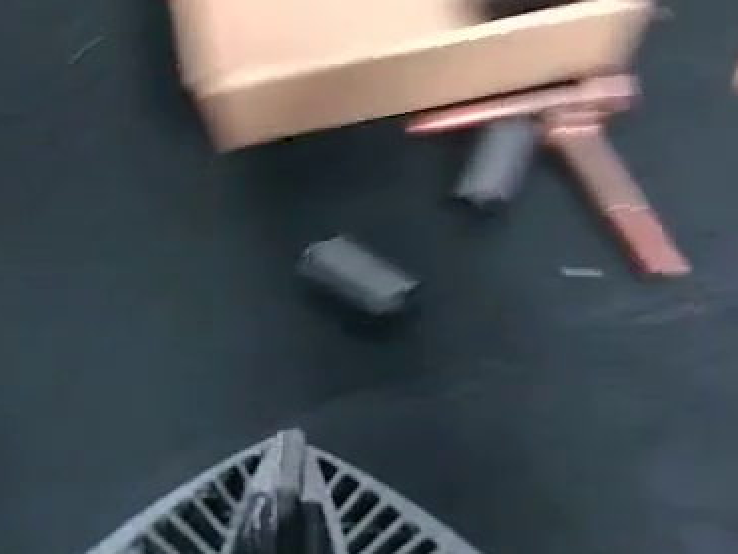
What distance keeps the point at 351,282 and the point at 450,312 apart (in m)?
0.038

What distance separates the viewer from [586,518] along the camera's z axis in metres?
0.295

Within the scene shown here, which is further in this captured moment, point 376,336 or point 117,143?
point 117,143

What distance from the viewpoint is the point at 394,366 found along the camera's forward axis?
0.321 m

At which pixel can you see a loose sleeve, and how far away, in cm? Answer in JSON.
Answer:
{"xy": [357, 280], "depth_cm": 32.0}

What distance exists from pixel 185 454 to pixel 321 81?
14.0 cm

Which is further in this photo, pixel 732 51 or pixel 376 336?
pixel 732 51

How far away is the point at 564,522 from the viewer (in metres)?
0.295

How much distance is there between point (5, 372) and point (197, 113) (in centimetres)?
12.6

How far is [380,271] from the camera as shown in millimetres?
330

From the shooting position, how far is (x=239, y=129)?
34.2 centimetres

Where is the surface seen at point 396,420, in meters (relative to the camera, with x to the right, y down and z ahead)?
(0.009, 0.050, 0.312)

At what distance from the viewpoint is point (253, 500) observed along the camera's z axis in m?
0.117

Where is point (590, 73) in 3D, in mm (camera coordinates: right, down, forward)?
(86, -79, 360)

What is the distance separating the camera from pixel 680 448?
0.996 feet

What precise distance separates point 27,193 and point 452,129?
0.168m

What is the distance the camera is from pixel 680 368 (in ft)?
1.037

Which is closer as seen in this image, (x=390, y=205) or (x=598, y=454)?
(x=598, y=454)
